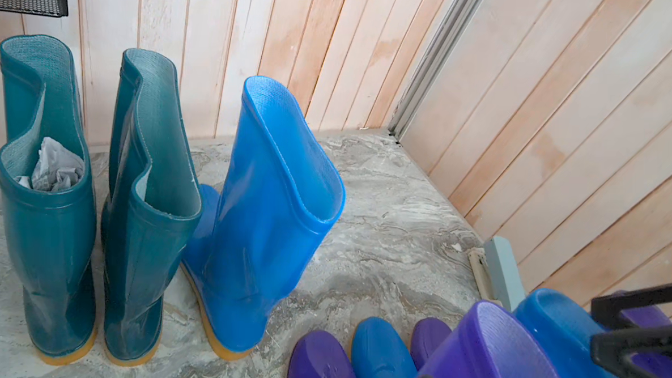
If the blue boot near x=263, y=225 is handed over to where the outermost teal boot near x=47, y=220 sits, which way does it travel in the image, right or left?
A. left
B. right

A

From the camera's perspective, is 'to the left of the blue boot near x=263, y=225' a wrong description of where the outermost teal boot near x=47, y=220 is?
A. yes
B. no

B

